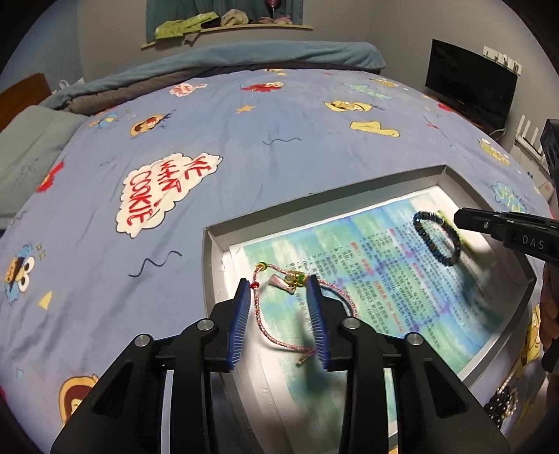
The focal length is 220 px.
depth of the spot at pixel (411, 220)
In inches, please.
7.7 inches
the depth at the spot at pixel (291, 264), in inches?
6.9 inches
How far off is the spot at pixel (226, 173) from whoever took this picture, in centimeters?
25.7 centimeters
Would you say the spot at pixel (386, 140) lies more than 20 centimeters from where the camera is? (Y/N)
Y
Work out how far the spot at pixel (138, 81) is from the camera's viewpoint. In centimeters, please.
61.4 centimeters
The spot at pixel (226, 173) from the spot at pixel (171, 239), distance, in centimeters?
11.1 centimeters
